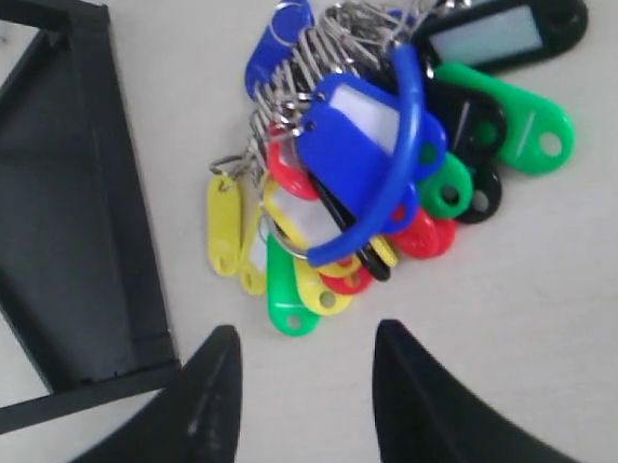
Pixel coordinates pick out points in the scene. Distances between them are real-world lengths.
- point (365, 299) ↔ point (347, 451) distance: 2 inches.
- point (0, 418) ↔ point (151, 267) distance: 4 inches.
- point (252, 446) ↔ point (531, 417) distance: 5 inches.
- proximity winner point (531, 417) vs point (252, 446): Point (531, 417).
